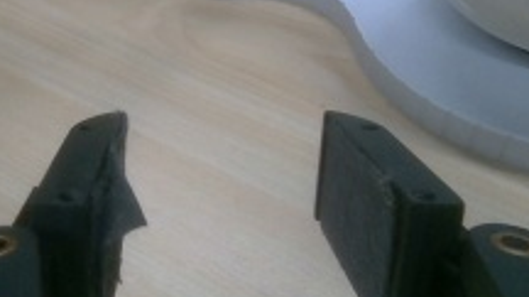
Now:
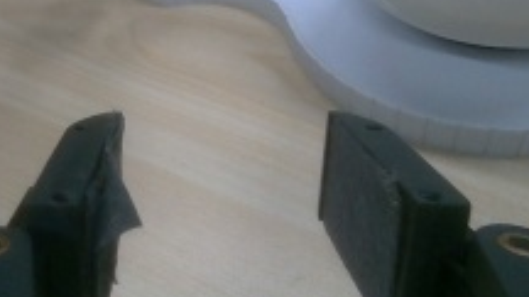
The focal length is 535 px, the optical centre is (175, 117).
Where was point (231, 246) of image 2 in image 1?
[290, 257]
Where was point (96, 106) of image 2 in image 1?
[142, 98]
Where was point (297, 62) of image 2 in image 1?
[361, 66]
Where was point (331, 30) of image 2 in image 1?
[402, 35]
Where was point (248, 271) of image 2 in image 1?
[309, 284]
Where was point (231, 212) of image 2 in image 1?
[290, 220]
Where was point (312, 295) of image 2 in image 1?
out of view
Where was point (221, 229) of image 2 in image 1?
[280, 238]
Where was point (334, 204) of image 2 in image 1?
on the gripper
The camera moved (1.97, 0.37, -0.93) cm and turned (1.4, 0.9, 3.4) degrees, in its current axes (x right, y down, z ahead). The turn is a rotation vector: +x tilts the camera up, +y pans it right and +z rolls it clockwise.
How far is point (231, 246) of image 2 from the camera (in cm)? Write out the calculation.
Same point in image 1: (290, 257)
Lens distortion: small
Without the rotation = (290, 257) rotated by (-1.4, -0.9, -3.4) degrees = (290, 264)
Shift in x = 290 - 231 = 59 px
Pixels from centre = 290 - 175 = 115 px
Depth = (focal length * move right - pixels from centre * move ahead) / shift = (535 * 1.97 - 115 * (-0.93)) / 59 = (1053.95 - (-106.95)) / 59 = 1160.9 / 59 = 19.7 cm
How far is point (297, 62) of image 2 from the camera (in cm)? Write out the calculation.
Same point in image 1: (361, 66)
Lens distortion: small
Without the rotation = (361, 66) rotated by (-1.4, -0.9, -3.4) degrees = (348, 69)
Shift in x = 348 - 297 = 51 px
Pixels from centre = 348 - 175 = 173 px
Depth = (focal length * move right - pixels from centre * move ahead) / shift = (535 * 1.97 - 173 * (-0.93)) / 51 = (1053.95 - (-160.89)) / 51 = 1214.84 / 51 = 23.8 cm
